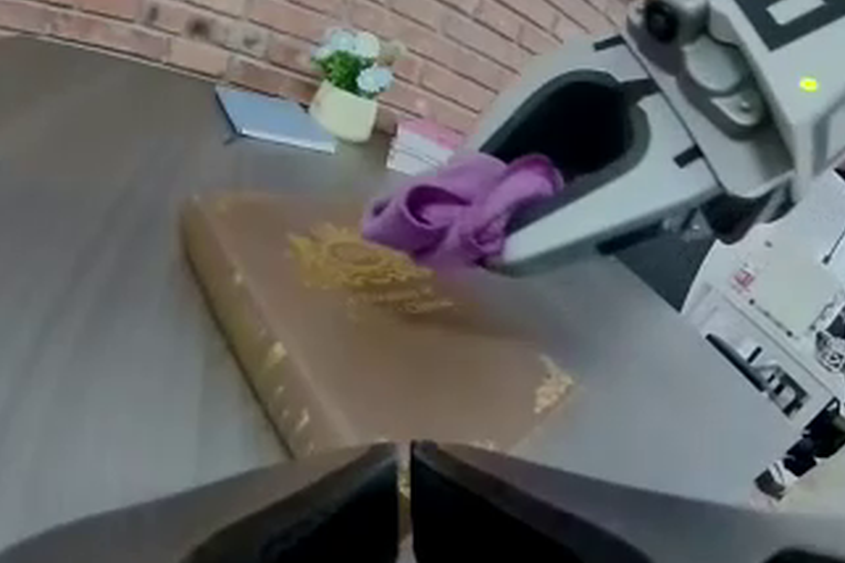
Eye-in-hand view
- Tell me if the cloth would slide into a 60mm opening without touching the sides. (yes/no)
- yes
- I need to know which of the cloth and the book is farther from the camera.
- The book is deeper.
